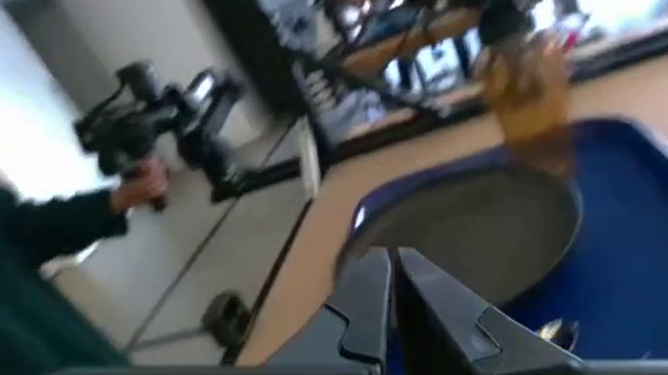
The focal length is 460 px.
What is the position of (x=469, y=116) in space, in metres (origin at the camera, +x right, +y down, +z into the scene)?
(0.234, -0.122, 0.786)

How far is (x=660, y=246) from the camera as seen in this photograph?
367mm

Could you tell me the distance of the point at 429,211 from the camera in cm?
54.7

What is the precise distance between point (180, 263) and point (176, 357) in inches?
38.78

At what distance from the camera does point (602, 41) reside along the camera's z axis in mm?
796

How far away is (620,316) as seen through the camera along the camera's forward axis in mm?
330

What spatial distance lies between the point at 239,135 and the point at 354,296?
205.38 inches

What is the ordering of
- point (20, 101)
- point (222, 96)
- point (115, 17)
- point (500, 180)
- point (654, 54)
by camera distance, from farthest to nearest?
1. point (115, 17)
2. point (20, 101)
3. point (222, 96)
4. point (654, 54)
5. point (500, 180)

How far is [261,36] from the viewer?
2.614 feet

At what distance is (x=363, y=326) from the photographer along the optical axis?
67 millimetres

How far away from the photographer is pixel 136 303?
283.9cm

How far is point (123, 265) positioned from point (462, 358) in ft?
12.527

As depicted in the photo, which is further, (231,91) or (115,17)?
(115,17)

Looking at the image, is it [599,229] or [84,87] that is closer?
[599,229]

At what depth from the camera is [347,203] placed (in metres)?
0.716

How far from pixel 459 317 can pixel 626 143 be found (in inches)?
21.52

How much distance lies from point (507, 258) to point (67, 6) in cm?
512.1

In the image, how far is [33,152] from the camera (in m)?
3.565

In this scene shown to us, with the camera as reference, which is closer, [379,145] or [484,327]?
[484,327]

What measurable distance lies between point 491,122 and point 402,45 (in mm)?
1128

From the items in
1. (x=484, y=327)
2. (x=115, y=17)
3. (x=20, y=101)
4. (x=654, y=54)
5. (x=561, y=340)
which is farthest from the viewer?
(x=115, y=17)

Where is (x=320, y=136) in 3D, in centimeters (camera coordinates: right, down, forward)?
(-2.4, -9.5, 86.4)

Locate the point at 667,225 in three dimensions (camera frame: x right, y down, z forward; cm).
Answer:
(29.0, 3.3, 38.4)
